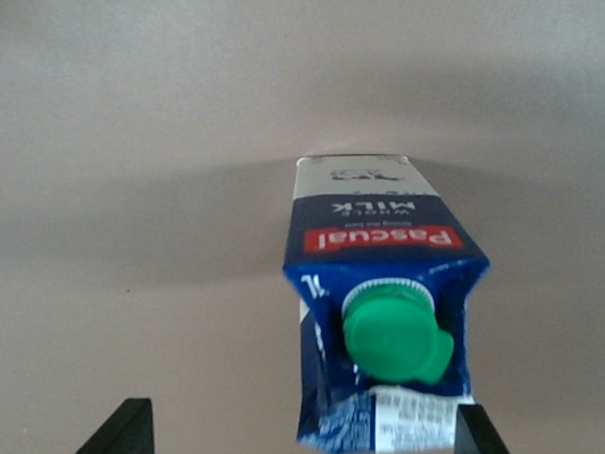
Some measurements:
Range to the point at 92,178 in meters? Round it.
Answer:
0.36
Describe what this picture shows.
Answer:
A blue and white carton of Pascual whole milk with a green cap sits on a plain greyish-beige surface, with dark gripper tips at the bottom edge of the view.
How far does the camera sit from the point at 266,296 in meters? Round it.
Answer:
0.38
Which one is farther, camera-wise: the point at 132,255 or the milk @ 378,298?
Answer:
point at 132,255
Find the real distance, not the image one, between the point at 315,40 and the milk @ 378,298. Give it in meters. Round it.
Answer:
0.21
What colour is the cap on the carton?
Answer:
The cap is green.
